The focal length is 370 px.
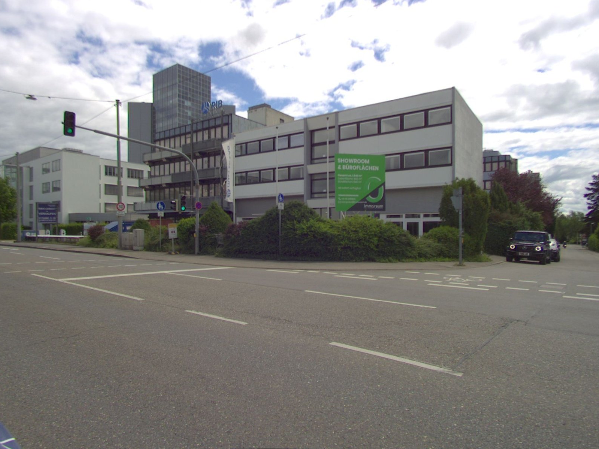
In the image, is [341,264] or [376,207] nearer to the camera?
[341,264]

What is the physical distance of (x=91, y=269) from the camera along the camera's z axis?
14418 mm

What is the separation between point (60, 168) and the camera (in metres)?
64.3

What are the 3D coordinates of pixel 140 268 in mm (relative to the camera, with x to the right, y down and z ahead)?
(-6823, 1839, 15637)

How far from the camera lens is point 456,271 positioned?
1585 centimetres

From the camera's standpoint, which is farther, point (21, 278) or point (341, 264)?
point (341, 264)

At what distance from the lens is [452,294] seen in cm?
929

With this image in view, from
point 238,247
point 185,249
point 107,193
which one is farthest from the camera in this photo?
point 107,193

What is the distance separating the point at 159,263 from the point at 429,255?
44.3 feet

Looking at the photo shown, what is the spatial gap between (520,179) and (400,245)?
1223 inches

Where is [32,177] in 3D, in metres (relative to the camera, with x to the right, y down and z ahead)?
(-55.28, -9.46, 73.64)

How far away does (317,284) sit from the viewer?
1078 centimetres

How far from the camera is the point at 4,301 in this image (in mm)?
7544

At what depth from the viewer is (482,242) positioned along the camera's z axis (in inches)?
857

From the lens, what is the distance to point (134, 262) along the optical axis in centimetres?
1952

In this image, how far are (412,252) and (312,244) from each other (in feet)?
16.5

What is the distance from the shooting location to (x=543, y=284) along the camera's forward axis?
11.7 m

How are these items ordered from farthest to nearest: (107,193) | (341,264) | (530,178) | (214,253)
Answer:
1. (107,193)
2. (530,178)
3. (214,253)
4. (341,264)

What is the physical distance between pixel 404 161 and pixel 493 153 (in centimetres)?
5587

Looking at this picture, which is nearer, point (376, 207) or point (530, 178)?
point (376, 207)

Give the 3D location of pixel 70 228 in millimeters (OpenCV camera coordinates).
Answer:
(-36401, 678, 56817)

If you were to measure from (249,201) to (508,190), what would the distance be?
28.1 metres

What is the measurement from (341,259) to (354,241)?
0.97m
